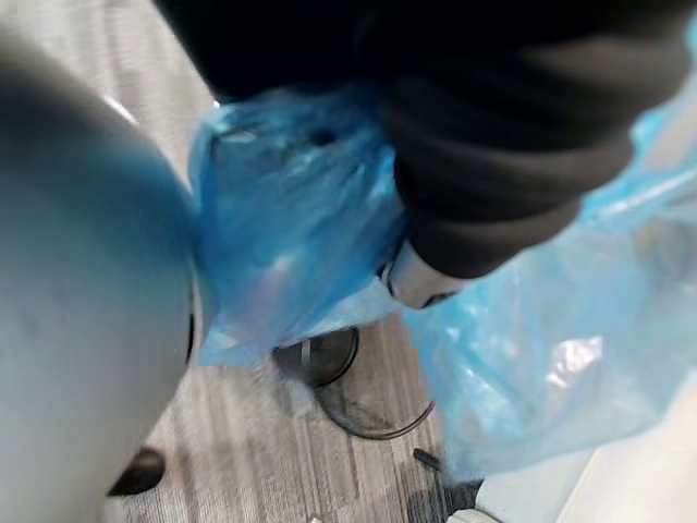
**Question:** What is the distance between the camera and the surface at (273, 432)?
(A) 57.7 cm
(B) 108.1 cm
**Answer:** A

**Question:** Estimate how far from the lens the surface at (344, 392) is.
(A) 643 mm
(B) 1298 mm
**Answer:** A

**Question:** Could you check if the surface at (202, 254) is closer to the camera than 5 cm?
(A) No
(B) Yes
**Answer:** A

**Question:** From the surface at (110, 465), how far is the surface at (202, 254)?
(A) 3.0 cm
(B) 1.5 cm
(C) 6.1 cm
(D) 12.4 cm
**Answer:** C

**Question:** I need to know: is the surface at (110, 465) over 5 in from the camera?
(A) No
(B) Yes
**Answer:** A

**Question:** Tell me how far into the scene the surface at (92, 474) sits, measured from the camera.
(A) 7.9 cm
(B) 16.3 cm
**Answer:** A

